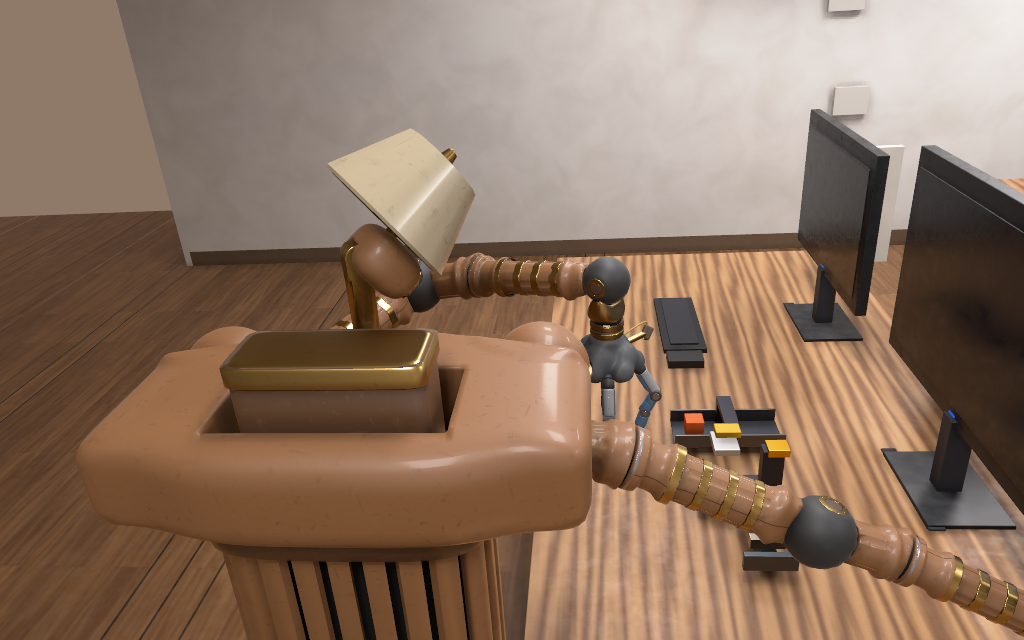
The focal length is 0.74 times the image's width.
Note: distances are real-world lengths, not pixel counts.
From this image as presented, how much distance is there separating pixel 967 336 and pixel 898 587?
59.1 centimetres

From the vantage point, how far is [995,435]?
1639 mm

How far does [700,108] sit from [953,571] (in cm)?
446.4

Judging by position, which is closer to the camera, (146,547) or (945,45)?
(146,547)

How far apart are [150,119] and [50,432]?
8.591 ft

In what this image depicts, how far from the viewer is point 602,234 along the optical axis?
561.3 centimetres

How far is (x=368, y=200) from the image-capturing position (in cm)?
92.9

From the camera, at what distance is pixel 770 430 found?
2171 millimetres

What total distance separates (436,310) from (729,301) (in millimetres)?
2350

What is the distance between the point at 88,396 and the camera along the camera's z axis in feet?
13.809

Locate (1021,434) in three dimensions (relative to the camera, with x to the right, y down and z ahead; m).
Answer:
(1.031, 0.232, 1.539)

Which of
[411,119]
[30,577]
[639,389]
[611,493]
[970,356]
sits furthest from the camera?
[411,119]

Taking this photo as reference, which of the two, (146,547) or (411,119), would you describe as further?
(411,119)

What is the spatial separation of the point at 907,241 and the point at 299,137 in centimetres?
443.8

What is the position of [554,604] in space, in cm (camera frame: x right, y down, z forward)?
(9.4, 62.8, 167.9)

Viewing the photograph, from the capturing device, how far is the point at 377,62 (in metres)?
5.213

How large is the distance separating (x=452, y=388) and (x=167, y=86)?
208.02 inches

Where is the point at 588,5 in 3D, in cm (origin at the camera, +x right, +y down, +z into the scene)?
(49.7, -204.4, 494.3)

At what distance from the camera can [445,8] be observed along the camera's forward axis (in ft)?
16.486

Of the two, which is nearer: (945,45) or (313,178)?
(945,45)

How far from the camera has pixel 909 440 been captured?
2133 millimetres

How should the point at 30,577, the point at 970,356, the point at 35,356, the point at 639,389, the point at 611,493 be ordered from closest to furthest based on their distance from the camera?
the point at 970,356 → the point at 611,493 → the point at 639,389 → the point at 30,577 → the point at 35,356

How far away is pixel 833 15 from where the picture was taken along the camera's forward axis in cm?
484.7
